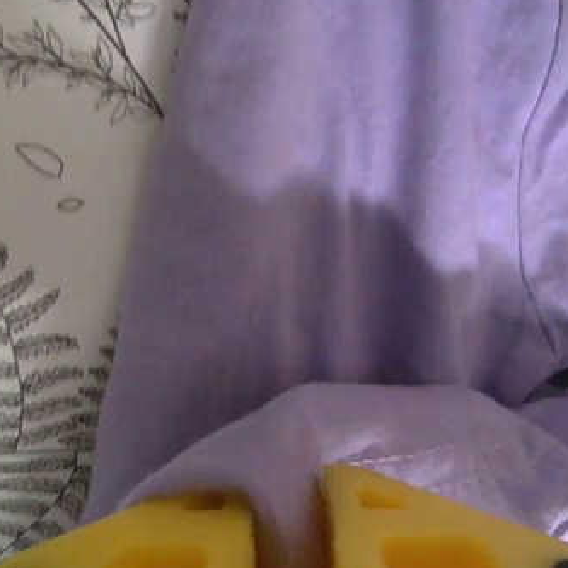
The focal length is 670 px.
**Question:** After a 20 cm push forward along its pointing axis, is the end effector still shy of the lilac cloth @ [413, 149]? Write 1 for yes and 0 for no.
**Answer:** 0

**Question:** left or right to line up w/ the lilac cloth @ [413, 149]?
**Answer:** right

